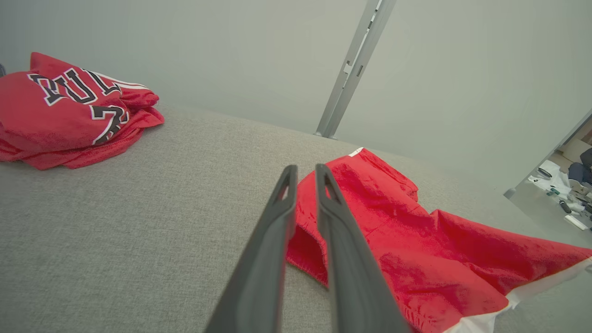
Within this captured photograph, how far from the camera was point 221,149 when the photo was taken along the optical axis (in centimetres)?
34.5

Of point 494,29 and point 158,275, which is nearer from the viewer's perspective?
point 158,275

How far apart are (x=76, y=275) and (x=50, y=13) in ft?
2.504

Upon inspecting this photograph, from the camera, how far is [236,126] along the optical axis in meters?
0.425

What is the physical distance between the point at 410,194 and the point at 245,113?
56.8 cm

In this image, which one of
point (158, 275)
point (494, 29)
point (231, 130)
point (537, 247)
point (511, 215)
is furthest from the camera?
point (494, 29)

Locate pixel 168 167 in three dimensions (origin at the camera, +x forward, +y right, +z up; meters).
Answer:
(0.282, -0.160, -0.010)

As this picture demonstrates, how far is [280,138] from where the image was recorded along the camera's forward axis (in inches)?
17.46

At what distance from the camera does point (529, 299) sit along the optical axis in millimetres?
298

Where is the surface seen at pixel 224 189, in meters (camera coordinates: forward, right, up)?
(0.280, -0.088, -0.037)

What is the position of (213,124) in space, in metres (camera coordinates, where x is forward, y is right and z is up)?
(0.409, -0.148, 0.063)

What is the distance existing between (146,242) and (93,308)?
0.060 metres

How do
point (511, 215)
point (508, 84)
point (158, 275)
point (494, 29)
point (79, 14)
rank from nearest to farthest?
point (158, 275) < point (511, 215) < point (79, 14) < point (494, 29) < point (508, 84)

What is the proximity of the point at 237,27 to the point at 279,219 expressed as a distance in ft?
2.249

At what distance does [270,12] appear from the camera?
606 millimetres

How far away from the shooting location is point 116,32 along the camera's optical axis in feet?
1.932

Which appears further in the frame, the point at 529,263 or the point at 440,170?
the point at 440,170

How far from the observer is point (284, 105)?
0.758m

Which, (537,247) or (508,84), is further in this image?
(508,84)

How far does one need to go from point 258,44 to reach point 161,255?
24.11 inches

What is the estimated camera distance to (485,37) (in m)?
0.688

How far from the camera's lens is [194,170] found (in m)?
0.291

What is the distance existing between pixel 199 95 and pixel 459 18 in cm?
82.7
